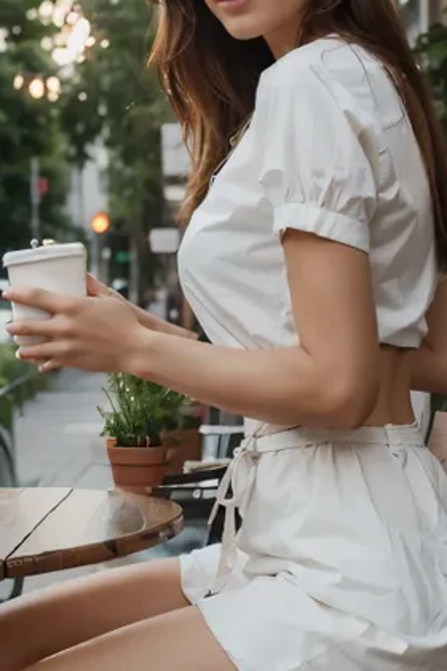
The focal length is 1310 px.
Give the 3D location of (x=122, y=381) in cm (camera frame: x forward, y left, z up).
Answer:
(408, 31, -14)

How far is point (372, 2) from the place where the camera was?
166 cm

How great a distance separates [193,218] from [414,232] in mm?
272

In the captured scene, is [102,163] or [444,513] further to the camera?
[102,163]

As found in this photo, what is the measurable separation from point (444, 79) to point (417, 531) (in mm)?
3510

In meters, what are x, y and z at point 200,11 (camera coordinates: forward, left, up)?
(1.88, 0.03, 0.47)

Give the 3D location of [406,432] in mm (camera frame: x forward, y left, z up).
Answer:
(1582, -220, -116)

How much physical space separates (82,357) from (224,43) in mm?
653

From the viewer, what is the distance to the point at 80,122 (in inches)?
797

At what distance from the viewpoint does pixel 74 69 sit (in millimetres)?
15841

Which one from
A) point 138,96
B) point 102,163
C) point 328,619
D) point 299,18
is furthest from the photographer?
point 102,163

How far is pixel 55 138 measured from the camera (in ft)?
92.0

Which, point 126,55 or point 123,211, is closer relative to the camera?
point 126,55

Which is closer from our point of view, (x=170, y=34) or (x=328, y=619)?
(x=328, y=619)

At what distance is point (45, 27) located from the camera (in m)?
26.0

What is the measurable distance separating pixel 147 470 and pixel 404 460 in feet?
7.59

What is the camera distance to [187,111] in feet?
6.55

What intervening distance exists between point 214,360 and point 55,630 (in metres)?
0.52

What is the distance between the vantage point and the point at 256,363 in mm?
1454

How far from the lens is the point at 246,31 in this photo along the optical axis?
1692 mm

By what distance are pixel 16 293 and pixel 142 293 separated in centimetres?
2520

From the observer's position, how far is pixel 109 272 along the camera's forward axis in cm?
4423

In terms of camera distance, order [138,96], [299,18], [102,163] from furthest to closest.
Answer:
[102,163], [138,96], [299,18]
